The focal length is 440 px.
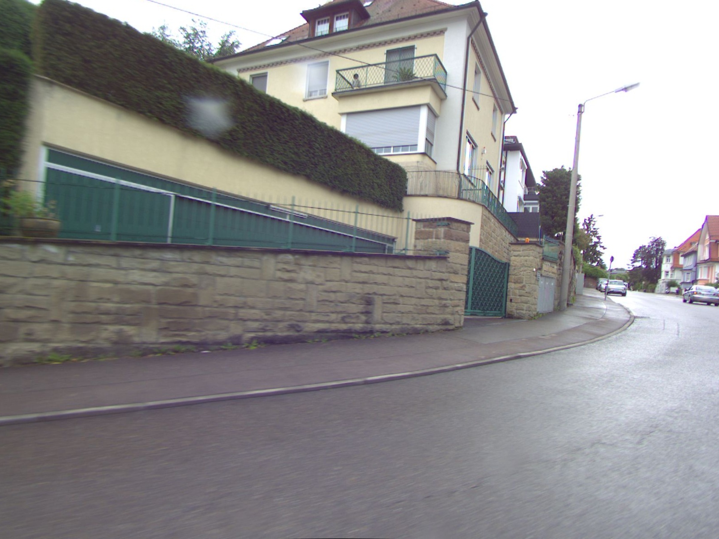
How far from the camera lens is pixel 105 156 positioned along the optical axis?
8484 millimetres

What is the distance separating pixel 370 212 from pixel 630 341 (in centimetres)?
889

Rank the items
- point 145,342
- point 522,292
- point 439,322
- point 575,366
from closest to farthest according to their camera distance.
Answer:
1. point 145,342
2. point 575,366
3. point 439,322
4. point 522,292

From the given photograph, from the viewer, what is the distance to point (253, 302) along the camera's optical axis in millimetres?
8229

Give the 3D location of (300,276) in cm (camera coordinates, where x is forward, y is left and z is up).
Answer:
(878, 117, -13)

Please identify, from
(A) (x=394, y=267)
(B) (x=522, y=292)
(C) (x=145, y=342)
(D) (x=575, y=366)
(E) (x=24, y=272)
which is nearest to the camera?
(E) (x=24, y=272)

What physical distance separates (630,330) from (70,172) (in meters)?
14.6

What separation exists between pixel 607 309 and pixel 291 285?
15.4 m

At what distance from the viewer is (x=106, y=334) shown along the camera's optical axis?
6958mm

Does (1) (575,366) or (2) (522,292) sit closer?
(1) (575,366)

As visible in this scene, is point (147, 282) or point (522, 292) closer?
point (147, 282)

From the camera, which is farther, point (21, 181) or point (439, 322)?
point (439, 322)

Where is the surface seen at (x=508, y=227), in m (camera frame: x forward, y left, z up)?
(27.31, -9.08, 2.47)

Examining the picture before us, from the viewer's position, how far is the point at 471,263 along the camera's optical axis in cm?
1416

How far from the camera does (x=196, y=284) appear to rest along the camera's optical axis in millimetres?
7695

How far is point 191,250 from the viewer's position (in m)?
7.64

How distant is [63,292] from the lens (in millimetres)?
6685

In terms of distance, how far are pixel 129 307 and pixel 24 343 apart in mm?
1482

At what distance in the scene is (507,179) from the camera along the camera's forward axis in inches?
1529

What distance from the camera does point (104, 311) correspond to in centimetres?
693

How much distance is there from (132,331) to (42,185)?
300cm

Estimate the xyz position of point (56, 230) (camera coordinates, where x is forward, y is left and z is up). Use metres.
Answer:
(7.76, 5.44, 0.68)

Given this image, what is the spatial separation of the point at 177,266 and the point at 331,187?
759cm
